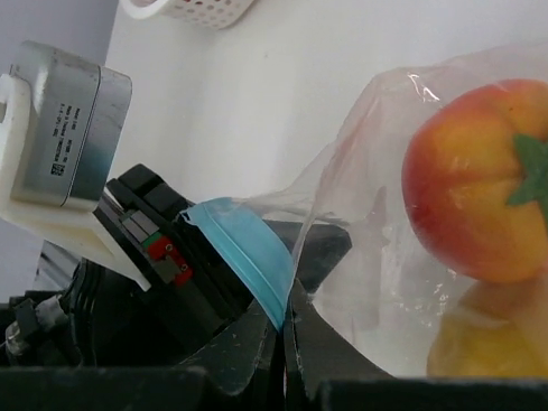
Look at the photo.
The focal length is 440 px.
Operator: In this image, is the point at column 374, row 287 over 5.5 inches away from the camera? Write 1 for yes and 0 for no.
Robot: 1
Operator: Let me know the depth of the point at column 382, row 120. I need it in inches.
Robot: 12.0 inches
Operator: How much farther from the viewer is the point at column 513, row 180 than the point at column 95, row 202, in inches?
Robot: 1.4 inches
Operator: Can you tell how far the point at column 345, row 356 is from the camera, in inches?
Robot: 3.3 inches
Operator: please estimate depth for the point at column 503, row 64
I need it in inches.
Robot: 10.0 inches
